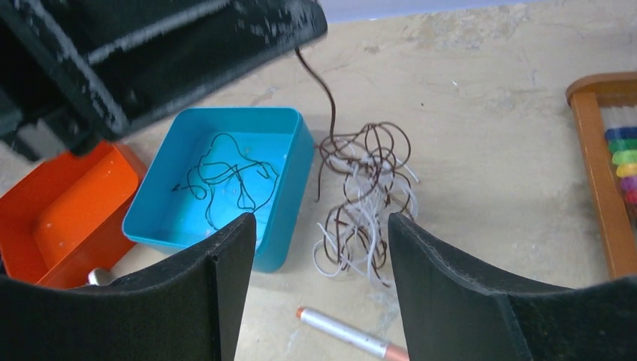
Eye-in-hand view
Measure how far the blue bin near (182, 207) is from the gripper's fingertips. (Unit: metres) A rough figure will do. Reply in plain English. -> That's about 0.34 metres.
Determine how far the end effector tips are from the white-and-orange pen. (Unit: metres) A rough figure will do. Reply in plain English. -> About 0.20 metres straight-line.
